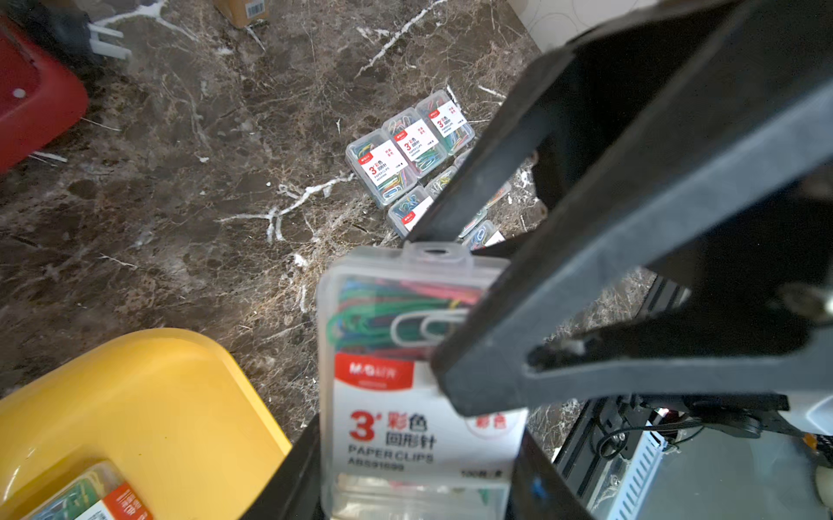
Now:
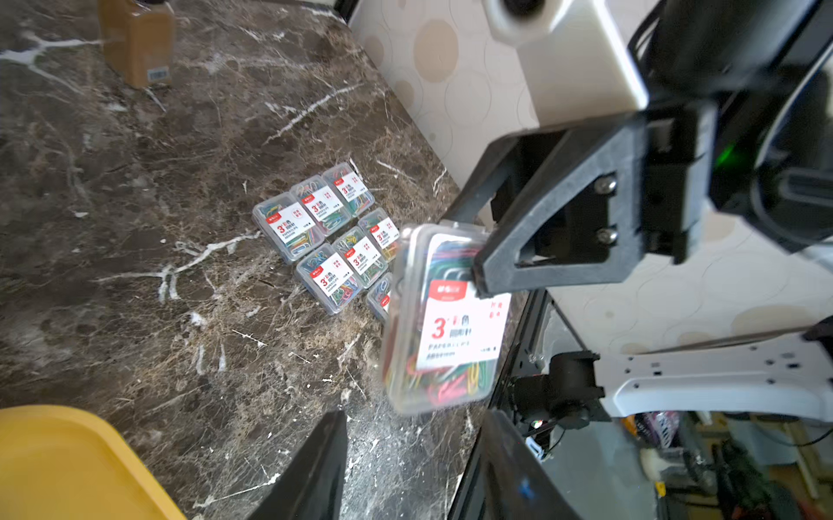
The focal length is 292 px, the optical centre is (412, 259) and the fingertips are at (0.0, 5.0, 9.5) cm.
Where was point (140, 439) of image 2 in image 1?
[258, 362]
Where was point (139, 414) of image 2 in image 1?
[257, 341]
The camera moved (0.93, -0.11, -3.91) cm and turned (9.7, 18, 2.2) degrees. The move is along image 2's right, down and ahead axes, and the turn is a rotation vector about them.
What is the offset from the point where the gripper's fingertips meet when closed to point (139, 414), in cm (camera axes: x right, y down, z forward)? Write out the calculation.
Match in image 1: (257, 341)
Lens distortion: small
With the camera's turn undone = (257, 341) rotated by (-9.7, -18, -2.2) degrees = (94, 441)
Parallax in x = 94 − 139 = -45 px
Pixels from centre = 94 − 412 = -318 px
Depth = (focal length × move right − pixels from centre × move ahead) ÷ parallax = (292 × 0.93 − (-318) × (-3.91)) ÷ (-45) = (271.56 − 1243.38) ÷ (-45) = -971.82 ÷ (-45) = 21.6 cm
Right of the camera ≈ -20.3 cm
Down from the camera ≈ 10.7 cm
Offset = (right, down, depth) − fingertips = (-20.3, 10.7, 21.6) − (0.0, 5.0, 9.5) = (-20.3, 5.7, 12.1) cm
Between the fingers? no
